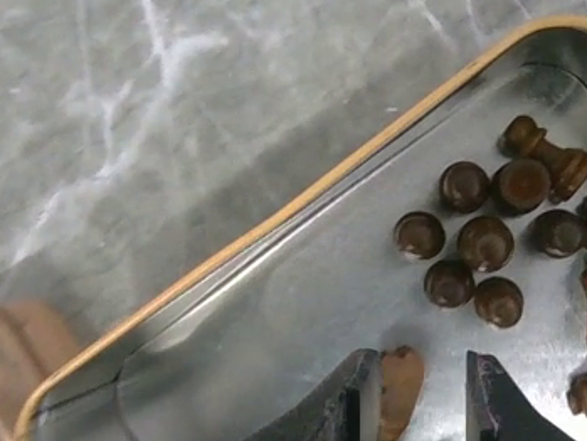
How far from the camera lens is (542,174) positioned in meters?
0.19

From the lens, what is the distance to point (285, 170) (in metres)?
0.24

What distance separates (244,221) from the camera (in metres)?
0.24

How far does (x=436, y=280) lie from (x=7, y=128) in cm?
14.6

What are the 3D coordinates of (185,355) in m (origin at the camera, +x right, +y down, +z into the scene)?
(-0.033, 0.044, 0.244)

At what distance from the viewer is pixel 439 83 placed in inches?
9.06

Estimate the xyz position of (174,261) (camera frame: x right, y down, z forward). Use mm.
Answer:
(-37, 14, 248)

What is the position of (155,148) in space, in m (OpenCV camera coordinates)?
(-0.042, -0.022, 0.250)

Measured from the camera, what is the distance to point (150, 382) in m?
0.25

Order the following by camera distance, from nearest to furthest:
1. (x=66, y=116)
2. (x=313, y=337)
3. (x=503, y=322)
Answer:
(x=503, y=322), (x=313, y=337), (x=66, y=116)

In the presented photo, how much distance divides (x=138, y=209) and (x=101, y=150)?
0.02 m

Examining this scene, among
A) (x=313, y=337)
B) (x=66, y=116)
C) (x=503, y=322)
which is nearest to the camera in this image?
(x=503, y=322)

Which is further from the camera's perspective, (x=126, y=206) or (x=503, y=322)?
(x=126, y=206)

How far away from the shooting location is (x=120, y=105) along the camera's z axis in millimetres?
253

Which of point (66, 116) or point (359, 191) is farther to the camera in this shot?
point (66, 116)

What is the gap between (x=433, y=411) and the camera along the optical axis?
226mm

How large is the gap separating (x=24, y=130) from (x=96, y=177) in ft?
0.09

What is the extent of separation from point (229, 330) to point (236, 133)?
6.3 cm

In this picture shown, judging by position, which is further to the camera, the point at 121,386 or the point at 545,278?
the point at 121,386

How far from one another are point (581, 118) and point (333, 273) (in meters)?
0.09

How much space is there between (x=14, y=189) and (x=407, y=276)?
0.13 m

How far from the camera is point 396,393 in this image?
21.3 centimetres

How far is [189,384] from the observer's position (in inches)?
9.58
